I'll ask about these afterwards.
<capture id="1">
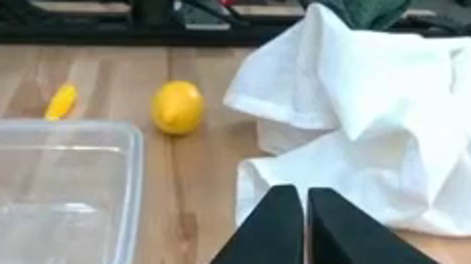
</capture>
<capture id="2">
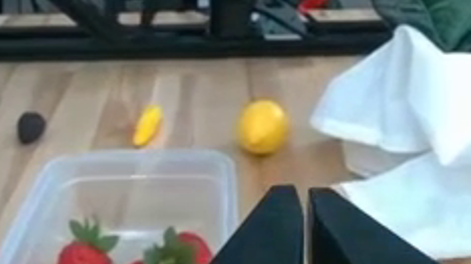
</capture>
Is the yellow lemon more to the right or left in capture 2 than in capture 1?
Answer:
Right
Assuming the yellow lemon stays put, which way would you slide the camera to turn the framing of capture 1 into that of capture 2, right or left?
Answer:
Left
